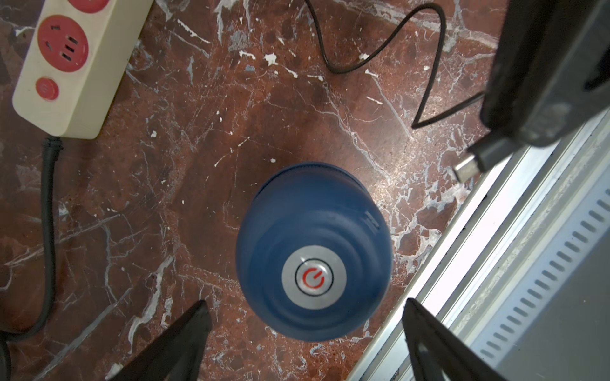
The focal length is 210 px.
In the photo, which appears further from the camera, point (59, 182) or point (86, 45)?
point (59, 182)

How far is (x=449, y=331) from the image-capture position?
73mm

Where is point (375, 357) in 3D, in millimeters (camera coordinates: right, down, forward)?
(80, 174, 237)

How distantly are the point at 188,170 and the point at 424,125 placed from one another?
8.85 inches

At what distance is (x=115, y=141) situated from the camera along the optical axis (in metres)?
0.202

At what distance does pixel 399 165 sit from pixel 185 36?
8.67 inches

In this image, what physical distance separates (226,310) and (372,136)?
8.85 inches

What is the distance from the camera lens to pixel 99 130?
0.199m

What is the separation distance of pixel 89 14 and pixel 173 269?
212 millimetres

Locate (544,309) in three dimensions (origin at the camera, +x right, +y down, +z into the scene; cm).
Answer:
(24.9, 11.5, 22.0)

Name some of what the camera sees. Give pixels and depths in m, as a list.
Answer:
- cordless meat grinder [313, 250]: 0.095 m

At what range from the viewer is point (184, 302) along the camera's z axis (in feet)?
0.752

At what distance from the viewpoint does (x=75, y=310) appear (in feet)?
0.766

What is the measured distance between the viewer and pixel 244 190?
0.208 m

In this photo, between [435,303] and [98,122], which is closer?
[98,122]

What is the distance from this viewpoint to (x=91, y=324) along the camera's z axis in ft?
0.774

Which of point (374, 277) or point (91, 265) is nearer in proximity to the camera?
point (374, 277)

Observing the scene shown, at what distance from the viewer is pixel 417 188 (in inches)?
8.06
